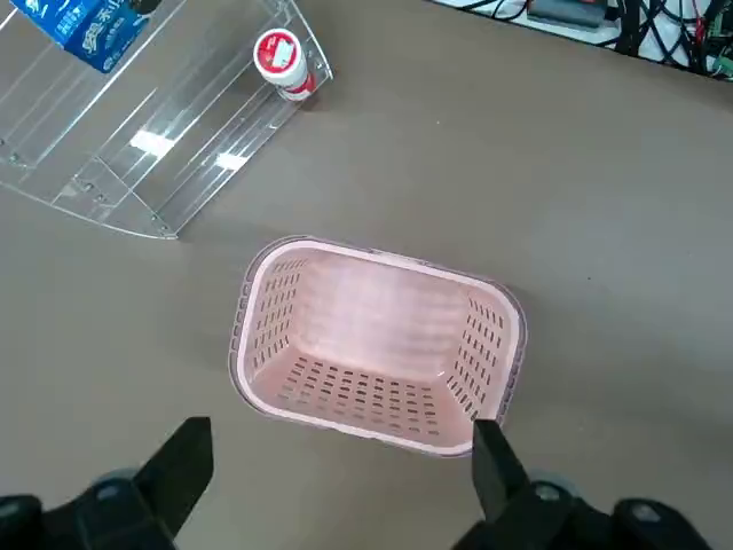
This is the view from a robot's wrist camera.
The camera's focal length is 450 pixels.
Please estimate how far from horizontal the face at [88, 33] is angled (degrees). 80
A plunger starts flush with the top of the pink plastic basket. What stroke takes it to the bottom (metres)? 0.171
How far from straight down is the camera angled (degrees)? 6
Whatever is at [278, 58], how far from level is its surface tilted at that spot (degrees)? 2
